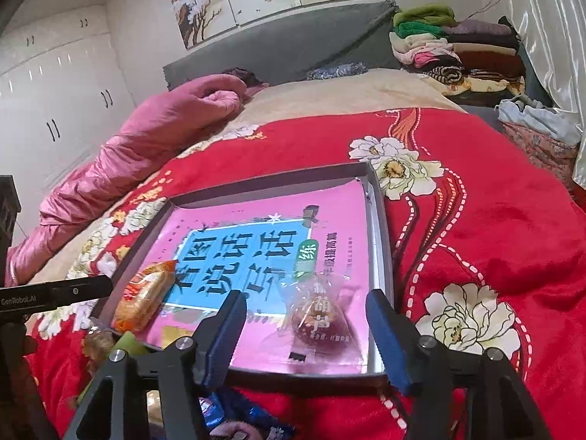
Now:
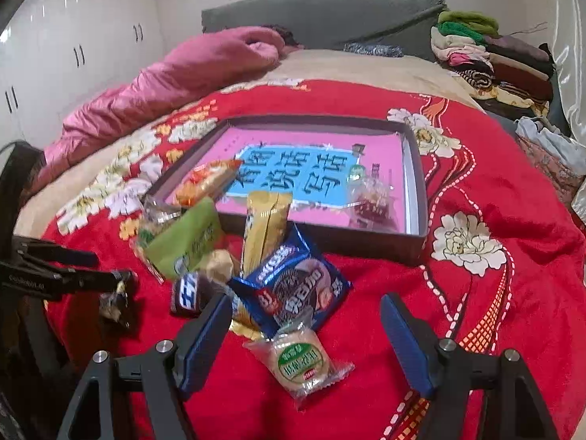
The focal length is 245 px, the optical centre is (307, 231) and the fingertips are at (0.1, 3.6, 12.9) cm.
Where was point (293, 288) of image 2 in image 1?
out of view
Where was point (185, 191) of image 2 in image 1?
[122, 310]
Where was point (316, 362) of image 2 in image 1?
out of view
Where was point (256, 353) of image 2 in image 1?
out of view
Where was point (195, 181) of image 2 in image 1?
[129, 298]
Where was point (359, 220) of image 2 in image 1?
[295, 355]
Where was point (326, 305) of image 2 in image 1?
out of view
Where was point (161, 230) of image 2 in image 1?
[101, 361]
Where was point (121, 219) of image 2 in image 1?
[81, 333]
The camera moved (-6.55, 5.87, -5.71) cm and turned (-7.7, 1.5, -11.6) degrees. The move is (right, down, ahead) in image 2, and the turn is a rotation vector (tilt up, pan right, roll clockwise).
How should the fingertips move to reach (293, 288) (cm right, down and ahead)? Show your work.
Same point in image 1: out of view, so can't triangulate
Estimated depth ≈ 15.5 cm
Right of the camera = (x − centre x) × depth ÷ focal length = (293 − 307) × 15.5 ÷ 245 = -0.9 cm
Down from the camera = (y − centre y) × depth ÷ focal length = (288 − 231) × 15.5 ÷ 245 = 3.6 cm
From the fingertips = (right, down, depth) − fingertips = (-0.9, 3.6, 15.5) − (0.1, 3.6, 12.9) = (-1.0, 0.0, 2.6) cm
If I closed now, would that point be between the fingertips? no
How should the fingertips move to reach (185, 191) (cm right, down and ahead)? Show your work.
Same point in image 1: (122, 310)
Lens distortion: too large to triangulate
Estimated depth ≈ 23.9 cm
Right of the camera ≈ -13.2 cm
Down from the camera ≈ -4.3 cm
From the fingertips = (right, down, depth) − fingertips = (-13.2, -4.3, 23.9) − (0.1, 3.6, 12.9) = (-13.3, -7.9, 11.0) cm
If I closed now, would that point be between the fingertips? no
